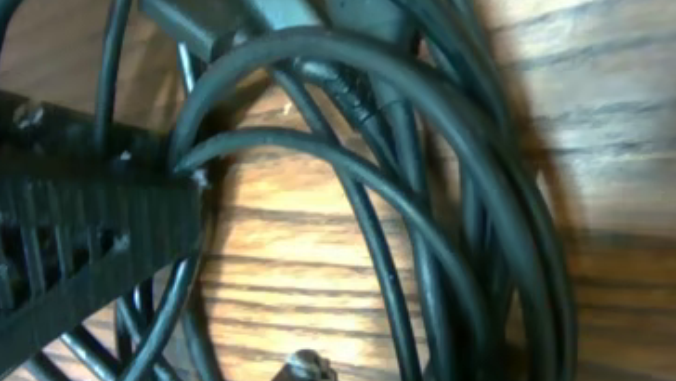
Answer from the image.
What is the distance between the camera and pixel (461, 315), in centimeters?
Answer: Approximately 9.4 centimeters
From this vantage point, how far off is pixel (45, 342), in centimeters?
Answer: Approximately 11.3 centimeters
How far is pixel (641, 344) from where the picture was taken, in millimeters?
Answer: Approximately 88 millimeters
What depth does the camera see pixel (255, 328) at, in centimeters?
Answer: Approximately 13.4 centimeters
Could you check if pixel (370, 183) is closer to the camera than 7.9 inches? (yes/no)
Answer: Yes
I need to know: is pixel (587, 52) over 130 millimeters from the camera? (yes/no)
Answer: No
